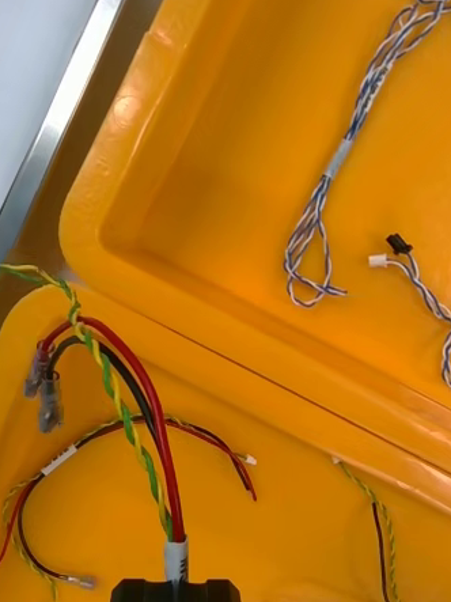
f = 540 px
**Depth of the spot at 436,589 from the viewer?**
about 0.287 m

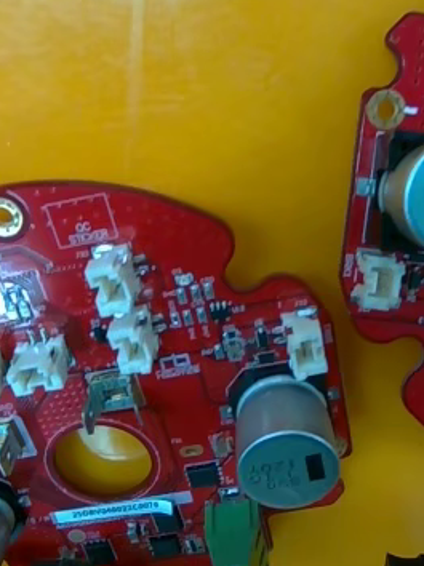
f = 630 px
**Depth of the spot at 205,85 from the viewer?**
about 0.102 m

